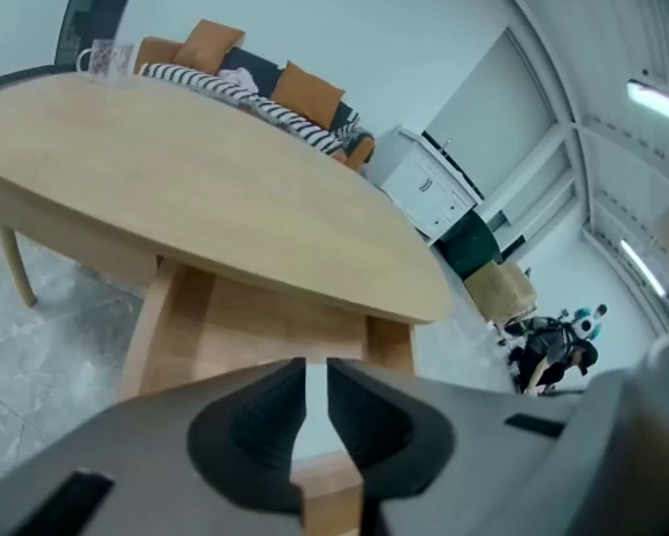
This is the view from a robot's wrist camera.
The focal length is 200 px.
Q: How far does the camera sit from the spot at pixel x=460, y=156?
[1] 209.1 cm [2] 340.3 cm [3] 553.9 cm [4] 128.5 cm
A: 1
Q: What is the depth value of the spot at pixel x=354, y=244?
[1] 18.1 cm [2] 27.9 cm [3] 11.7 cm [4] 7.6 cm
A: 2
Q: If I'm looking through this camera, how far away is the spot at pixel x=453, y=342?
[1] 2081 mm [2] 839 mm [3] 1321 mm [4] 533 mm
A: 3
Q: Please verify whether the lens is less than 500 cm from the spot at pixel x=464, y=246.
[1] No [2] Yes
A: 2
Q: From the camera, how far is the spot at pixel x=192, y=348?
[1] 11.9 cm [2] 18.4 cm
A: 2
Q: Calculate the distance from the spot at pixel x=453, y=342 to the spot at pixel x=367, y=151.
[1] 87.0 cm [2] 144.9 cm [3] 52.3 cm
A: 2
